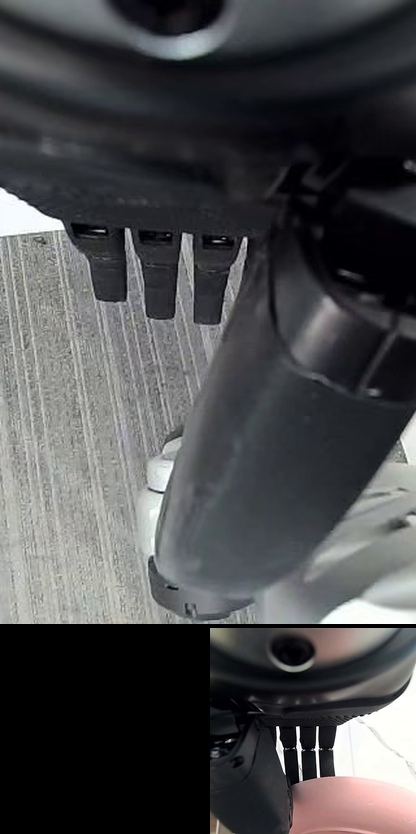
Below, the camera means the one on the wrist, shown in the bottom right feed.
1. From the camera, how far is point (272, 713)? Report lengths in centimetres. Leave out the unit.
6.1
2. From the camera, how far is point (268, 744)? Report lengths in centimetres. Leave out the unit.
6.4
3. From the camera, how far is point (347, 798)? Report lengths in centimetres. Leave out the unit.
9.6
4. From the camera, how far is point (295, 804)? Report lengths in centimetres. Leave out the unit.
9.5
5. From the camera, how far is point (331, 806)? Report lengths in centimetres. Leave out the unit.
9.5
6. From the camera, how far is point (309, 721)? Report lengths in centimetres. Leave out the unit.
8.9
